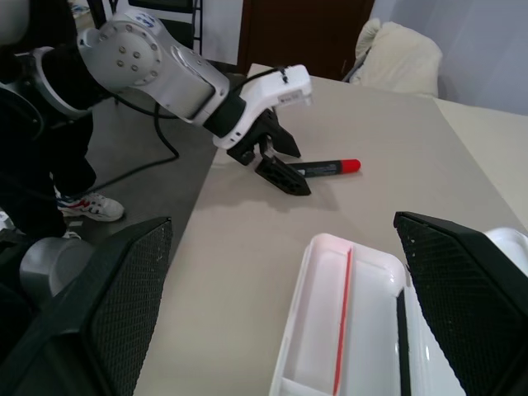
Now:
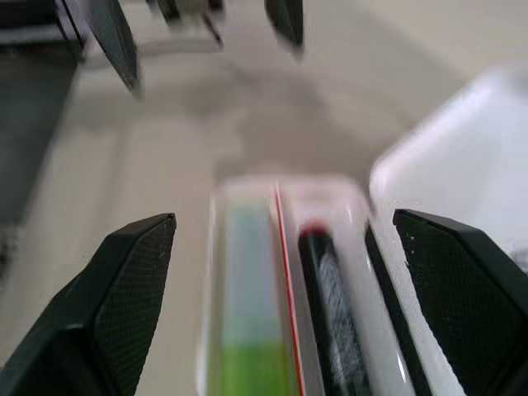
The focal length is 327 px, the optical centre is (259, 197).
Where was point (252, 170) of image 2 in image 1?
[336, 234]
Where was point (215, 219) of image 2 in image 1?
[306, 259]
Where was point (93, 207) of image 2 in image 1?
[230, 222]
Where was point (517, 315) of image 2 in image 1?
on the gripper
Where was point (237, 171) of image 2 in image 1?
[326, 231]
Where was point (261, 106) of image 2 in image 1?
[353, 189]
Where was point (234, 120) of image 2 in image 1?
[332, 194]
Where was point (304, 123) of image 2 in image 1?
[381, 213]
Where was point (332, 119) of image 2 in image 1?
hidden
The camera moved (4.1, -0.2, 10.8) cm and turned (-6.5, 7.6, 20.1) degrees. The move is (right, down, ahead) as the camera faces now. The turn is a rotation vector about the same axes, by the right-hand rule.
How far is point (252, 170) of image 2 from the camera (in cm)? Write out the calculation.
In image 1: (336, 234)
Lens distortion: small
Corrected for the turn = (336, 234) rotated by (6.5, -7.6, -20.1) degrees = (293, 177)
Disparity in x = 293 − 252 = 41 px
Pixels from centre = 293 − 259 = 34 px
Depth = (focal length × move right − pixels from centre × move ahead) / disparity = (327 × 4.1 − 34 × 10.8) / 41 = (1340.7 − 367.2) / 41 = 973.5 / 41 = 23.7 cm
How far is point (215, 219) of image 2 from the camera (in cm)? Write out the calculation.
In image 1: (306, 259)
Lens distortion: small
Corrected for the turn = (306, 259) rotated by (6.5, -7.6, -20.1) degrees = (274, 209)
Disparity in x = 274 − 215 = 59 px
Pixels from centre = 274 − 259 = 15 px
Depth = (focal length × move right − pixels from centre × move ahead) / disparity = (327 × 4.1 − 15 × 10.8) / 59 = (1340.7 − 162) / 59 = 1178.7 / 59 = 20.0 cm
